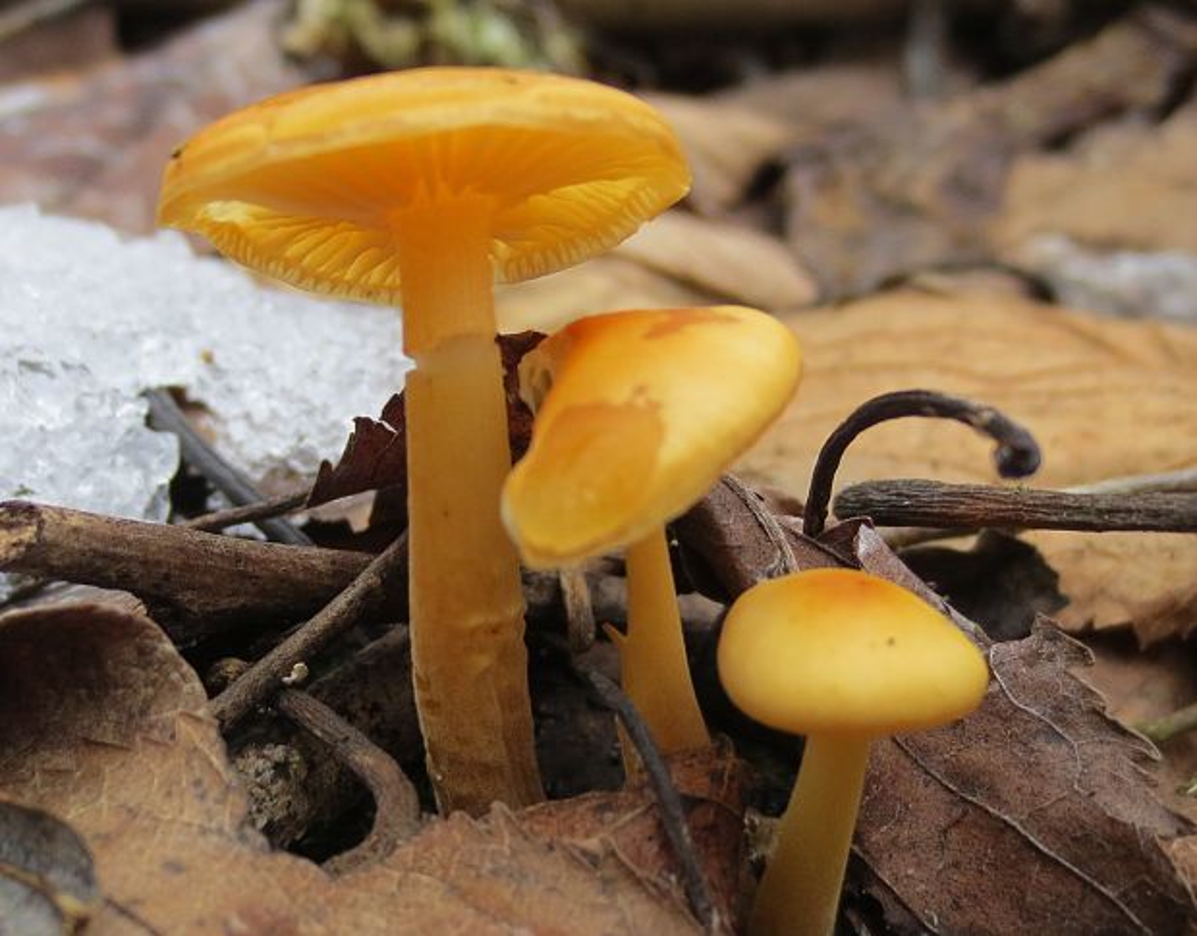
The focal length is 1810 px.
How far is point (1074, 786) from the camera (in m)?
0.135
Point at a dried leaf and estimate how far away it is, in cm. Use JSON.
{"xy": [390, 442], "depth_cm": 15.4}
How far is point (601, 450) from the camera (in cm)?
11.5
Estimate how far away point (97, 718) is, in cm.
13.3
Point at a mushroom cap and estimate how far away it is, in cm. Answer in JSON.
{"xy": [425, 149], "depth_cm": 12.9}
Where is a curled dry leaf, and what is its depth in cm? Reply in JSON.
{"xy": [1006, 790], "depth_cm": 13.6}
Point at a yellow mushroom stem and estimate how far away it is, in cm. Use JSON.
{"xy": [464, 516], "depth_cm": 13.6}
